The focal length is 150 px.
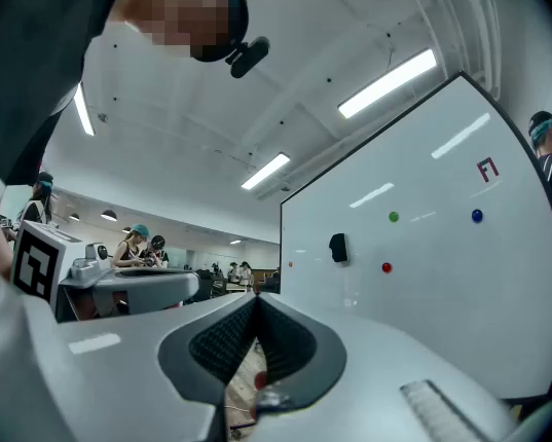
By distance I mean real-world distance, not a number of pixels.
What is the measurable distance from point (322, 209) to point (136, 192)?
4.66 metres

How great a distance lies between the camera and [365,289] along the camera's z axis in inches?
19.41

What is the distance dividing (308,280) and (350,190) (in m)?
0.47

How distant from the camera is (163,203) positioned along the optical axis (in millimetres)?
3568

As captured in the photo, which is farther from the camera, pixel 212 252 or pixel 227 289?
pixel 212 252

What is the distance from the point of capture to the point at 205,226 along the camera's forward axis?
422.7 centimetres

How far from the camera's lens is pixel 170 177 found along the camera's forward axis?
139.65 inches

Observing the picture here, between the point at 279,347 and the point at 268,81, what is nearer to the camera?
the point at 279,347

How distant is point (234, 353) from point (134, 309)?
9.3 centimetres

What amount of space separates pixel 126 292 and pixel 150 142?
165.27 inches

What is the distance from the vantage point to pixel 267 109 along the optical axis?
2253mm

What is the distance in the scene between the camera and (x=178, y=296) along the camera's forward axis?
0.12m

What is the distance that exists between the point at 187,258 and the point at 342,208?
5.75m

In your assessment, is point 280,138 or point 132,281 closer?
point 132,281

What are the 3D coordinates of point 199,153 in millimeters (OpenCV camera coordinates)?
(-1754, -1585, 3168)

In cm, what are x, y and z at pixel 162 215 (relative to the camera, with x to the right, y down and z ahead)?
(-308.7, -14.1, 359.1)

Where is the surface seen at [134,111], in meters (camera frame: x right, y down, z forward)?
(-2.714, -2.163, 1.880)

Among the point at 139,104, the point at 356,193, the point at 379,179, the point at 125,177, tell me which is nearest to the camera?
the point at 379,179

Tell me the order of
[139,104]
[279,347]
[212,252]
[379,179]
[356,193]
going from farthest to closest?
[212,252] > [139,104] > [356,193] > [379,179] > [279,347]

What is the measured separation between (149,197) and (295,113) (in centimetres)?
408.4

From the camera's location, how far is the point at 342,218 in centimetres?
64.8

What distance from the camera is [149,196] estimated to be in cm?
335.0

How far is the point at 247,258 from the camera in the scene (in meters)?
5.55
